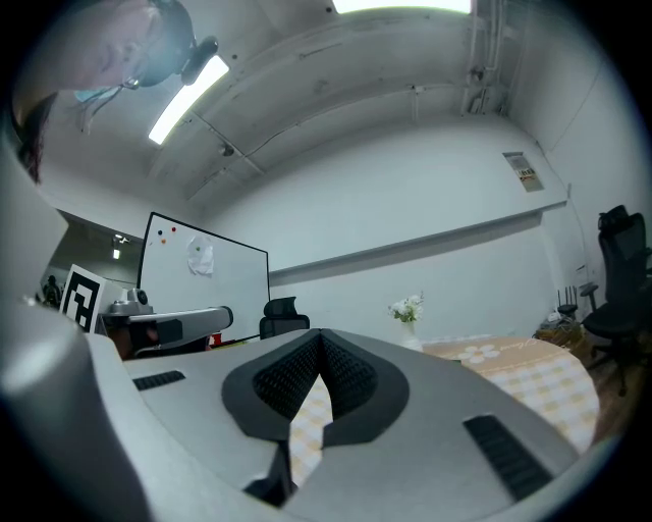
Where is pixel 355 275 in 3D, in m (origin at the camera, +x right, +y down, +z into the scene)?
(0.299, 0.205, 1.466)

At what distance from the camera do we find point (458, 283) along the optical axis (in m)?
1.088

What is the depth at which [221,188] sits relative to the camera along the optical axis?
7.477 feet

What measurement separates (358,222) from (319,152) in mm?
1191

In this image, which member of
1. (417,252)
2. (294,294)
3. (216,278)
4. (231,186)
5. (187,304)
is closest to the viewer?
(187,304)

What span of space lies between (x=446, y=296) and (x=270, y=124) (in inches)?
108.72

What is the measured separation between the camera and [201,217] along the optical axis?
8.407 feet

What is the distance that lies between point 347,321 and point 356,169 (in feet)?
5.204

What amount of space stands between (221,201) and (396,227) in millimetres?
2957

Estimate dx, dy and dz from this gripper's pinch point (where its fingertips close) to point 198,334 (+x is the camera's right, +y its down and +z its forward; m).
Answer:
(-0.108, 0.020, 0.001)

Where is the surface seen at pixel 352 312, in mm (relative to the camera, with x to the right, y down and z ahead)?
(273, 550, 1393)

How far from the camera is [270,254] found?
172.7 cm

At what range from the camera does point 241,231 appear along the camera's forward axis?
2.029 meters

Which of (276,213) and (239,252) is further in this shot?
(276,213)

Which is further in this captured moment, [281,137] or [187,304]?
[281,137]

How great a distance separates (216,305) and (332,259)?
1072mm

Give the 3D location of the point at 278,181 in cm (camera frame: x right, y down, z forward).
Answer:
(-63.1, -100.6, 196.1)

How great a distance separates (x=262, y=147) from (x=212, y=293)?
6.285 feet

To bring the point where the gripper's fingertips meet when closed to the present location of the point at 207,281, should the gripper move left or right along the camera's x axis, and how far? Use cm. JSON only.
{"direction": "left", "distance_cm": 85.7}

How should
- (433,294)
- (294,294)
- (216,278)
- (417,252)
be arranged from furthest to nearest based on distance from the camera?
(294,294)
(417,252)
(433,294)
(216,278)

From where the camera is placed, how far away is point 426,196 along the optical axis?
120.8 centimetres

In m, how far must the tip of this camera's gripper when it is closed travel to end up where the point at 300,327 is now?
1.073

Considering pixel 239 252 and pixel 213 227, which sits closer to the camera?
pixel 239 252

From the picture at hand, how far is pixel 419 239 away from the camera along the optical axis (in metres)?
1.209

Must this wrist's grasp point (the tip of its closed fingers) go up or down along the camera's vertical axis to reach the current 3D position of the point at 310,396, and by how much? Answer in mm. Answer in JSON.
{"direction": "down", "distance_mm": 470}

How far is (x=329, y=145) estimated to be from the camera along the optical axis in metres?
1.778

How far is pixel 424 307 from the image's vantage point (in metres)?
1.165
